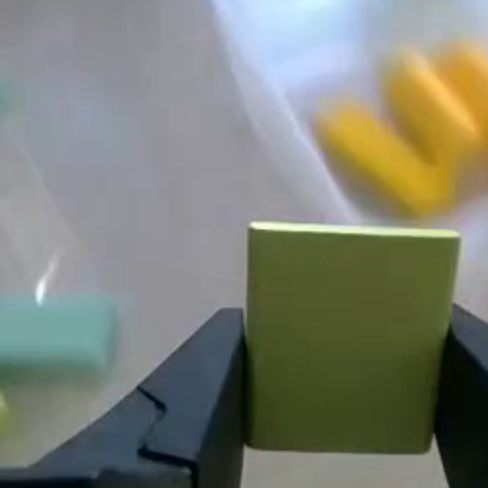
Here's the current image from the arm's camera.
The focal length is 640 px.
If tape were laid horizontally from the left edge of the picture, which would it reach only using more tape, the teal block at pixel (30, 334) or the light green block at pixel (347, 285)? Answer: the light green block
If someone viewed this photo upside down, would the teal block at pixel (30, 334) look higher than the yellow block at pixel (365, 147) to them? Answer: yes
The light green block at pixel (347, 285) would end up on which side, right or left, if the picture were turned through 360°? Answer: right
Suppose the yellow block at pixel (365, 147) and the teal block at pixel (30, 334) swapped spots. In the image, which side of the teal block at pixel (30, 334) would the yellow block at pixel (365, 147) then be on: right or left? Answer: left
If I add a logo on one half, which half makes it overlap the yellow block at pixel (365, 147), left or right? Answer: right
If a robot cleared objects in order of distance from the camera, farthest first, would the light green block at pixel (347, 285) be cleared before the yellow block at pixel (365, 147)? Answer: no
